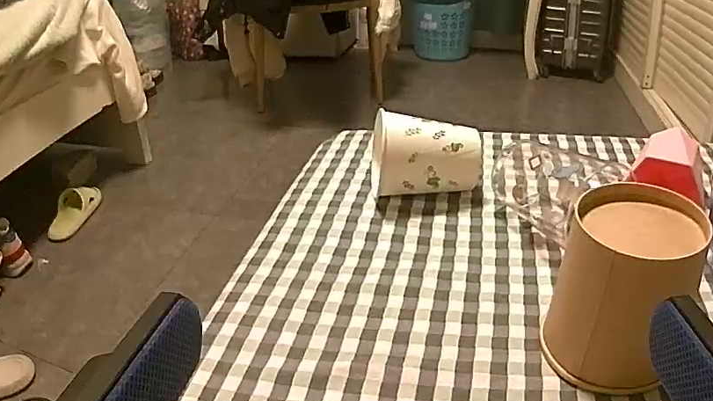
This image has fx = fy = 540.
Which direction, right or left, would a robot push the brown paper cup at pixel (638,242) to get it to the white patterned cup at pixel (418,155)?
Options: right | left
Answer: left
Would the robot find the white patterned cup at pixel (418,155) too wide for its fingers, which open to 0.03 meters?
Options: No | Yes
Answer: Yes
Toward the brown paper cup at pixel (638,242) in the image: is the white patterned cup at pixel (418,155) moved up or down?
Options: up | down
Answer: down
